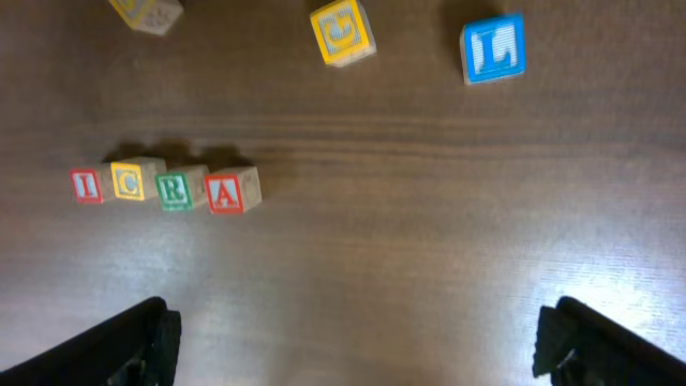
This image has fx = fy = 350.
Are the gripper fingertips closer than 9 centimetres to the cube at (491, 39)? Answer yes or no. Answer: no
